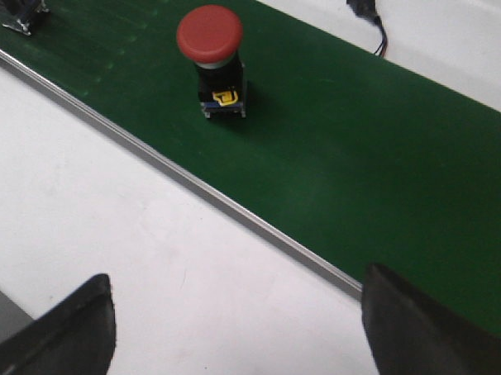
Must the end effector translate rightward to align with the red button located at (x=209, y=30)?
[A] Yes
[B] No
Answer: B
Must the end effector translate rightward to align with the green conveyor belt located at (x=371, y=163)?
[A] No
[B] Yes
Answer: B
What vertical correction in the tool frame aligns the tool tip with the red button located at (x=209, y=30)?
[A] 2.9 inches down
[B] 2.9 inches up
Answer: B
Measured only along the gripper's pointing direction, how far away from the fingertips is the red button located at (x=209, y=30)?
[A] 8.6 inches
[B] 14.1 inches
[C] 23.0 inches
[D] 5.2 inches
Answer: D
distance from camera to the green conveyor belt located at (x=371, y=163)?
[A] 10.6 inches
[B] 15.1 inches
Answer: A
